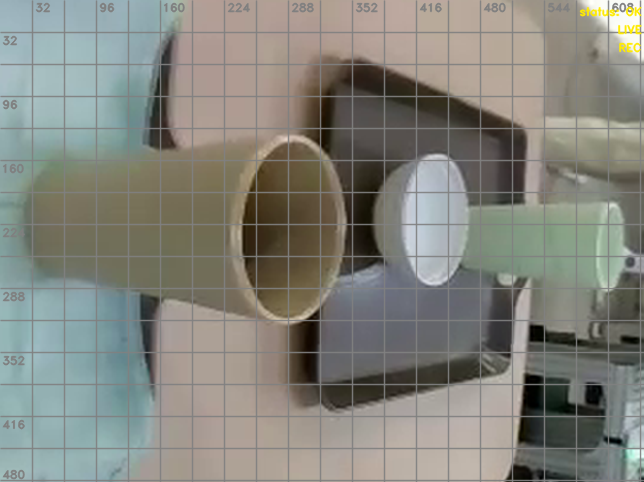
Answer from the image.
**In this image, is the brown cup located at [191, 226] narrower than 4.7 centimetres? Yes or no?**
No

